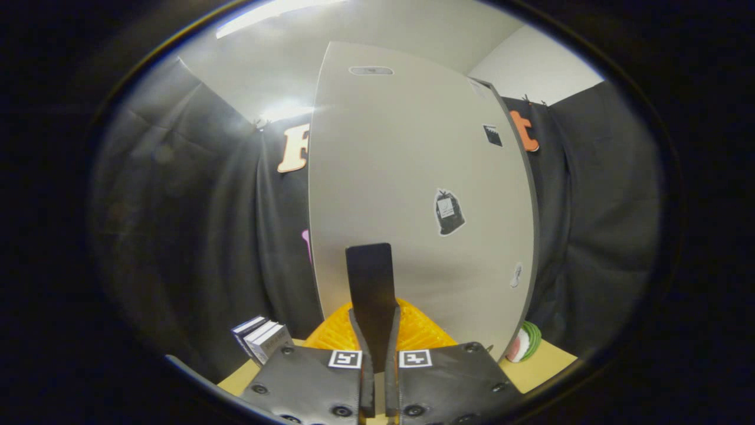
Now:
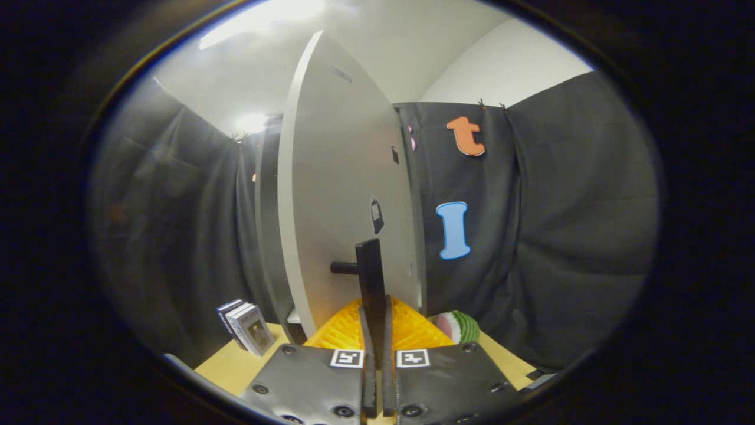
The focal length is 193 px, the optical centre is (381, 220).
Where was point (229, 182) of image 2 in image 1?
[248, 173]
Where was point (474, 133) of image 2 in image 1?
[527, 128]
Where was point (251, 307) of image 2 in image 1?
[277, 327]
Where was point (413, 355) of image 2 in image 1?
on the gripper
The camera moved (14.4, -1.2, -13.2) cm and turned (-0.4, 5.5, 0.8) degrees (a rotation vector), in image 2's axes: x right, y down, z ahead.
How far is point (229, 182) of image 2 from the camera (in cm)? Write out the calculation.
In image 1: (248, 173)
Lens distortion: too large to triangulate
Depth ≈ 85.7 cm
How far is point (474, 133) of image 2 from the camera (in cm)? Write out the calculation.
In image 1: (527, 128)
Lens distortion: too large to triangulate
Depth ≈ 80.3 cm
